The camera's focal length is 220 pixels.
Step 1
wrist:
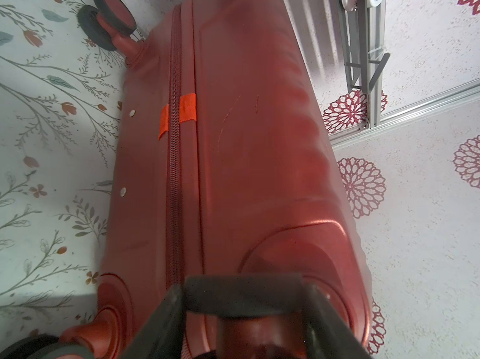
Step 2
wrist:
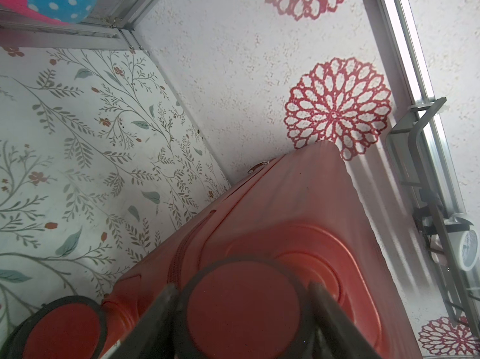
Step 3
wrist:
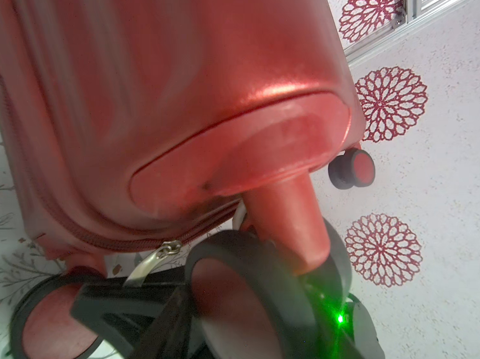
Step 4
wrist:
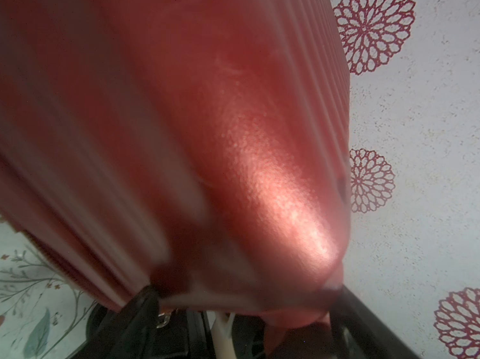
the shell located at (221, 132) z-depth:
6 centimetres
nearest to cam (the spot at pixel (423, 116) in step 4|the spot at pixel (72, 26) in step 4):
The spot at pixel (72, 26) in step 4
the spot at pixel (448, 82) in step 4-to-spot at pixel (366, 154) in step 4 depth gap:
13 centimetres
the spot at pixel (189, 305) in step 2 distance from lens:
8 centimetres
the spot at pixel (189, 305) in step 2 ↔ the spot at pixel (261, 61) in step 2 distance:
43 centimetres
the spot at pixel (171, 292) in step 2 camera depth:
8 centimetres
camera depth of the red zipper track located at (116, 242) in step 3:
14 centimetres
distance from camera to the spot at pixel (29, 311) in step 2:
19 centimetres
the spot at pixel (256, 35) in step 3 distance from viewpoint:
7 centimetres
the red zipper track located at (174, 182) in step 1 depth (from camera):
18 centimetres
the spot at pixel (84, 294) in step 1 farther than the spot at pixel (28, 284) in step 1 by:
3 centimetres
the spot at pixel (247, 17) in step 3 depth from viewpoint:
7 centimetres
